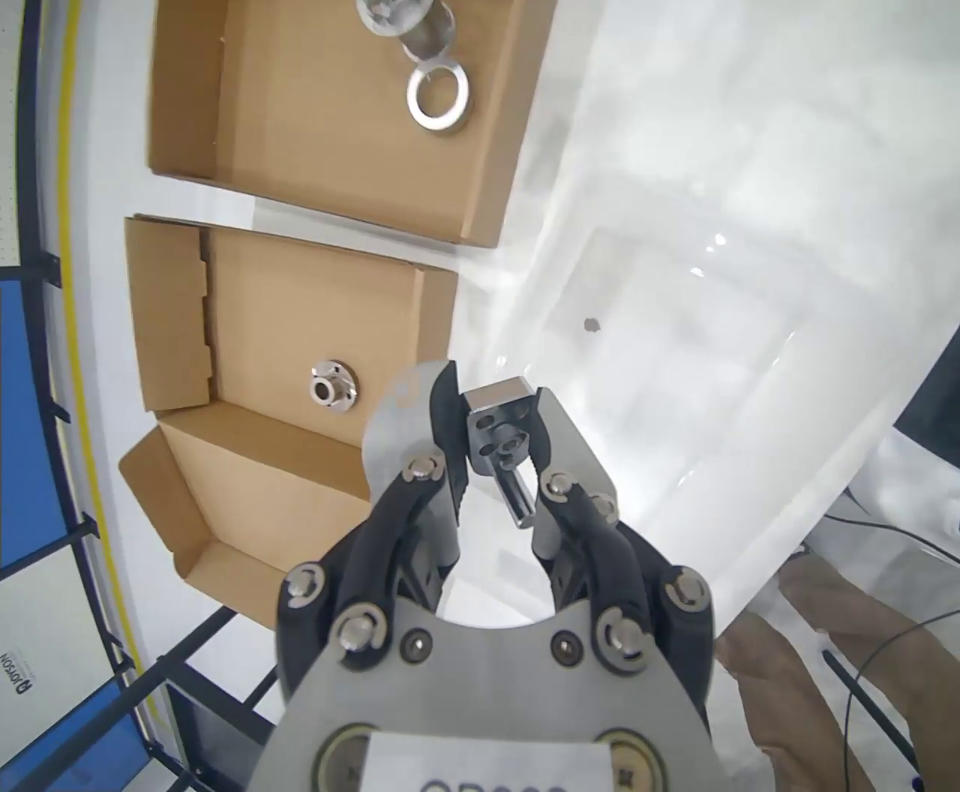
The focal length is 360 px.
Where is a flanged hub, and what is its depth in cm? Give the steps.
Position in the image: (334, 382)
Opposite edges: (333, 360), (333, 410)
Size in the image = 410 − 360 = 50 px
True size ≈ 5.1 cm
Distance from the camera = focal length × true size ÷ size in the image = 360 × 5.1 ÷ 50 = 36.7 cm
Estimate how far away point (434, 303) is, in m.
0.285
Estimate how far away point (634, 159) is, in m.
0.248
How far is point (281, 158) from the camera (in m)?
0.322
